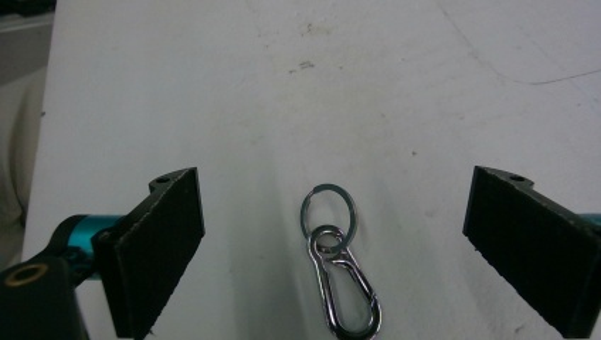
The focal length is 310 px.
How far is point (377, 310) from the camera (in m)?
0.12
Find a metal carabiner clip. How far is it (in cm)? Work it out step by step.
Location: (343, 259)
Edge pixels: (320, 289), (364, 277)
Apparent span = √((364 − 320)² + (289 − 277)²) = 46 px
True span ≈ 1.9 cm
Distance = focal length × true span ÷ apparent span = 310 × 1.9 ÷ 46 = 12.8 cm
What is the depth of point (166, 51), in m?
0.20
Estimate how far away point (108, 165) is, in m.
0.17
